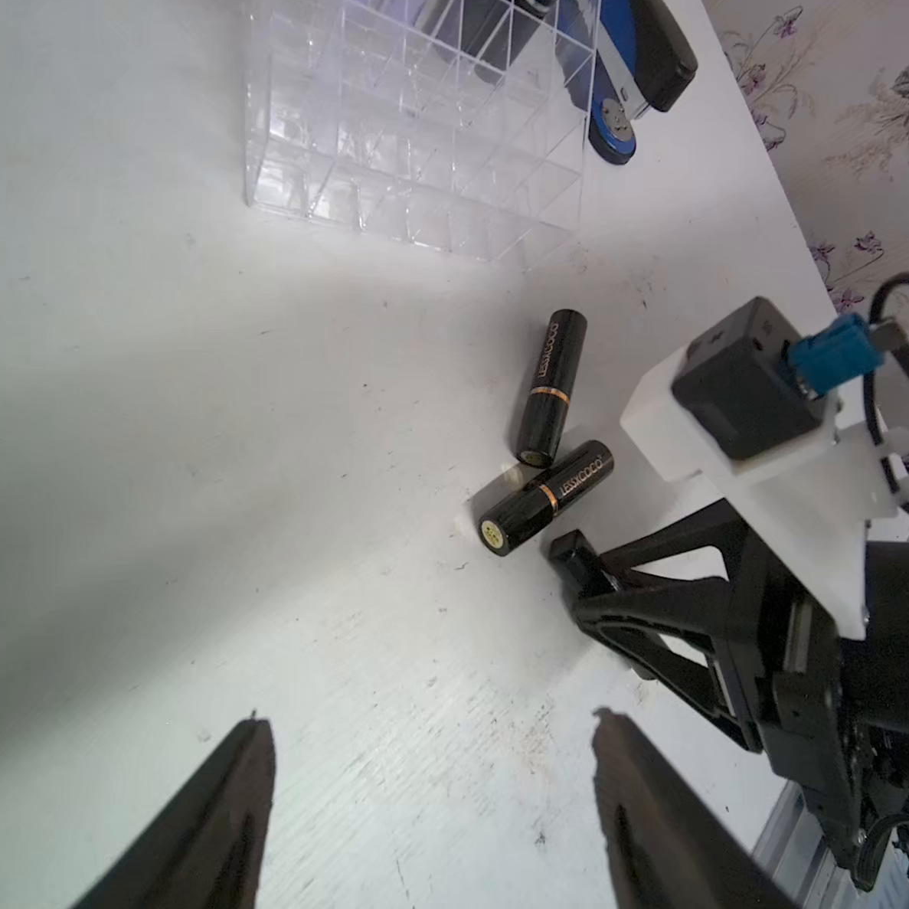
To push the black lipstick tube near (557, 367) toward the gripper, which side of it should your hand go on, right or left, as seen from the camera? Answer: right
To approach the black lipstick tube from its side facing toward the gripper, should you come in from the left or right, in the camera's view? Answer: left
